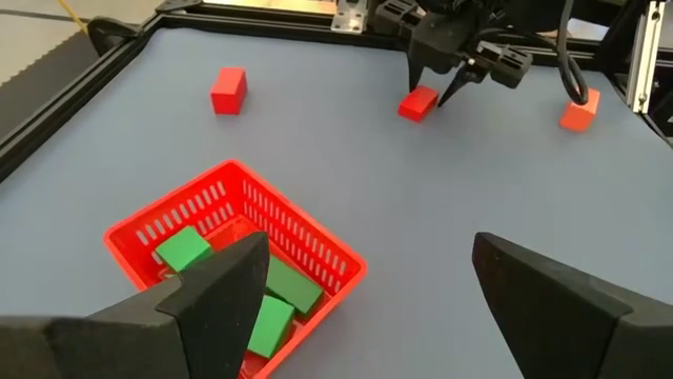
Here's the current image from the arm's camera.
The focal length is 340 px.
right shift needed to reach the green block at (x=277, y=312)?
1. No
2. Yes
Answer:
1
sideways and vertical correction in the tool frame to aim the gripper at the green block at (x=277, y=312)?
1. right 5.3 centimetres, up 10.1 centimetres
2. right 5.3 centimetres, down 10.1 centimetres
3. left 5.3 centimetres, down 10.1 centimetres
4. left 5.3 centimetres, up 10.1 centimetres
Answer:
3
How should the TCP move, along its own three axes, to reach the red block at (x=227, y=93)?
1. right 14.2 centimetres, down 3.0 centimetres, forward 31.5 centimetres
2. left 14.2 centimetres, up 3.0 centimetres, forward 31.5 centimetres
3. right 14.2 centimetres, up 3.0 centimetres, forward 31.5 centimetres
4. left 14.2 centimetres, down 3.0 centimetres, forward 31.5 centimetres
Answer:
2
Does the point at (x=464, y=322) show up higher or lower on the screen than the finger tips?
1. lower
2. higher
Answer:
1
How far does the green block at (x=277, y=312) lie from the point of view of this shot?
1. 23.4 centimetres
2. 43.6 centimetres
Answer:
1
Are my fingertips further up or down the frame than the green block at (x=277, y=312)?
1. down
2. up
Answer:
2
